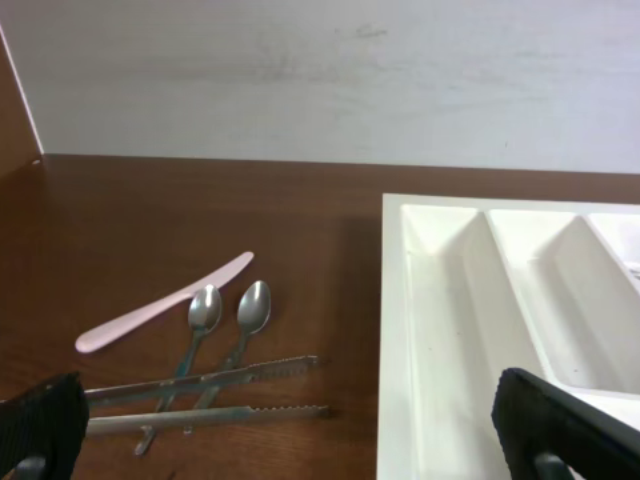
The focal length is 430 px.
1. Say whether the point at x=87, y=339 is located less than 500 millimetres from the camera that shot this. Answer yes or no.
yes
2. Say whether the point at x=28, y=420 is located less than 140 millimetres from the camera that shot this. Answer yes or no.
yes
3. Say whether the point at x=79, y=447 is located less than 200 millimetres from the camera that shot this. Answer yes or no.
yes
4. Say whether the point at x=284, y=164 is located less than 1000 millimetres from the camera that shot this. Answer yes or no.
yes
